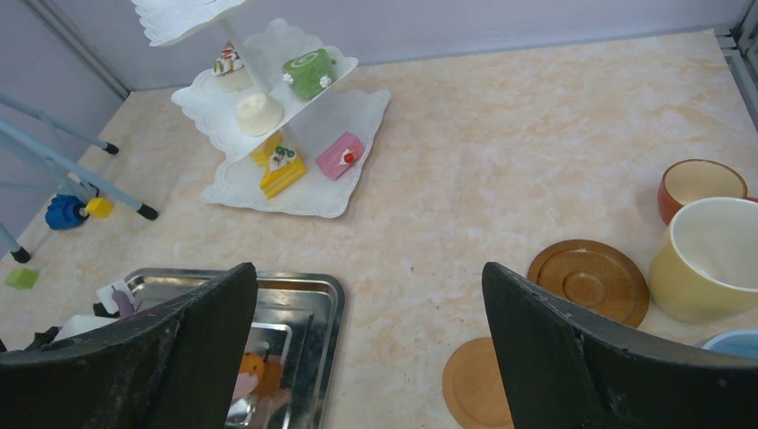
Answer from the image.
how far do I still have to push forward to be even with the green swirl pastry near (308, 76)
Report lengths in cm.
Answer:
33 centimetres.
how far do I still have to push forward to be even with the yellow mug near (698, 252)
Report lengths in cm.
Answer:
13 centimetres.
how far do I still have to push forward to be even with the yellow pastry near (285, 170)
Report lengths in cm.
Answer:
33 centimetres.
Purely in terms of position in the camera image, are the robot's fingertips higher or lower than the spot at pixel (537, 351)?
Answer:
Higher.
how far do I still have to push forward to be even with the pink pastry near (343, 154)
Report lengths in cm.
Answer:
34 centimetres.
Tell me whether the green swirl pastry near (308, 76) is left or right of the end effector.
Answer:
Left.
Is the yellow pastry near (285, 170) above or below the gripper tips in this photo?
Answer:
Above.
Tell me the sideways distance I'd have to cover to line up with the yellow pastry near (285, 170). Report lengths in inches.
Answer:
5 inches to the left.
